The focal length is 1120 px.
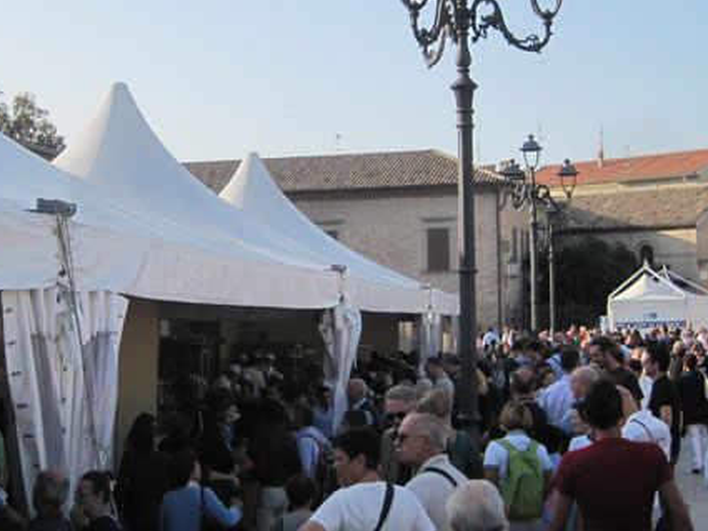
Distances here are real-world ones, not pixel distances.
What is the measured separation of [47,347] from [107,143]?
733cm

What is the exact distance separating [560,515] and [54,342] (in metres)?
2.73

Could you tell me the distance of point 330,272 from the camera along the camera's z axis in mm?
11486

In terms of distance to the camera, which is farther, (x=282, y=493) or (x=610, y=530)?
(x=282, y=493)

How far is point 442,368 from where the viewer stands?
12635 millimetres

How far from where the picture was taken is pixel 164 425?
10.2 m

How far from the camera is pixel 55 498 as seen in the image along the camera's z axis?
16.4ft

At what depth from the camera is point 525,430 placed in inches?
247

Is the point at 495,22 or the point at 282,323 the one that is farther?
the point at 282,323

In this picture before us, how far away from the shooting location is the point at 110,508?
5.42 m

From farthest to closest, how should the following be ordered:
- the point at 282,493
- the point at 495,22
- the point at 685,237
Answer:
the point at 685,237, the point at 495,22, the point at 282,493

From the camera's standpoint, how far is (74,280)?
5.93 m

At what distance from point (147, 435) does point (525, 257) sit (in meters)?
45.9

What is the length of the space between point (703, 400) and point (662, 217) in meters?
46.2

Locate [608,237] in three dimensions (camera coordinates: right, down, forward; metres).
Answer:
(12.92, -1.45, 58.66)

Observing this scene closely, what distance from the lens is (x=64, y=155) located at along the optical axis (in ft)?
43.3

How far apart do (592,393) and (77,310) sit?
8.96 feet

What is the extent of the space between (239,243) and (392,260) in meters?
39.0

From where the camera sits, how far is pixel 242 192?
18.0 metres

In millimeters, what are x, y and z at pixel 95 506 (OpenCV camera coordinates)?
(-1202, 1127, 5129)

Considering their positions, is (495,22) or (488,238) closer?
(495,22)

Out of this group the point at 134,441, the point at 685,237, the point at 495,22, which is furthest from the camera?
the point at 685,237

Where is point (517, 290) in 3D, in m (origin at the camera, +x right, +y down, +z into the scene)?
(7.08, 1.09, 49.86)
